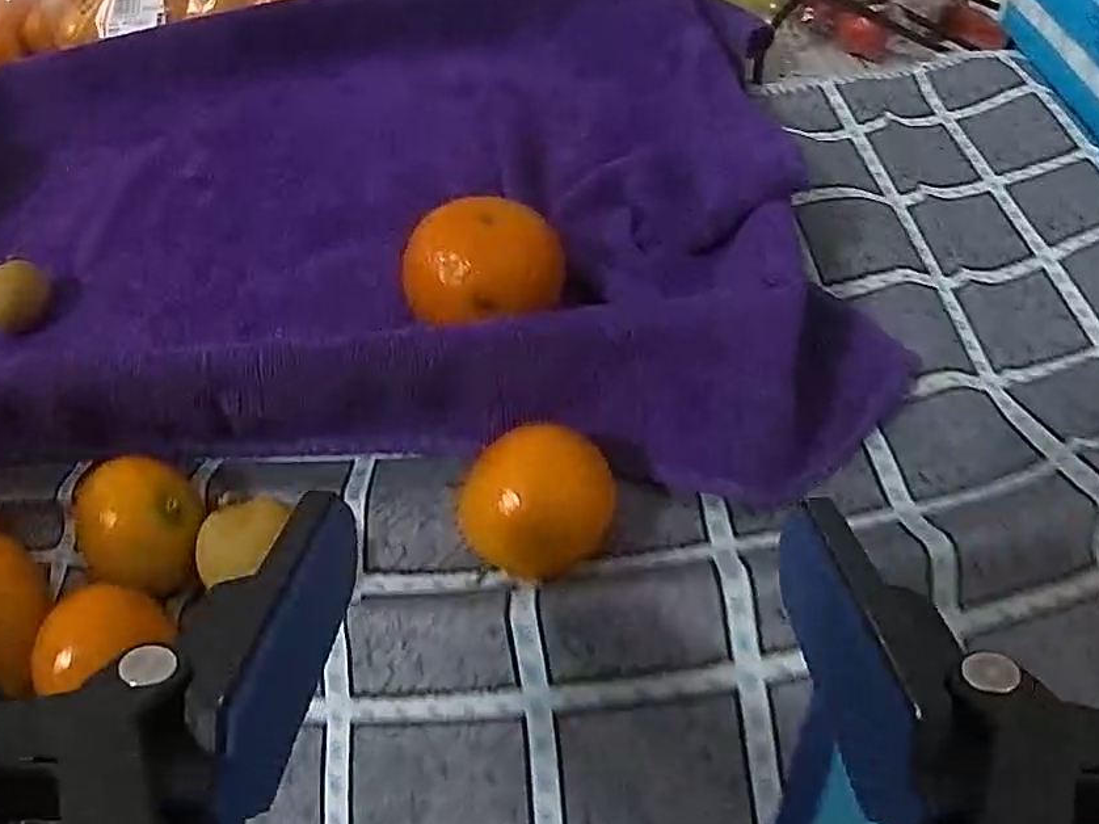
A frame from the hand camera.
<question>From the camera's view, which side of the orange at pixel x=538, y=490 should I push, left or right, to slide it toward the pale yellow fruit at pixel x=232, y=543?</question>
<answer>Right</answer>
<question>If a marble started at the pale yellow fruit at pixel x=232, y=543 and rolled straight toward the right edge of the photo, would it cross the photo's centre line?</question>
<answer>Yes</answer>
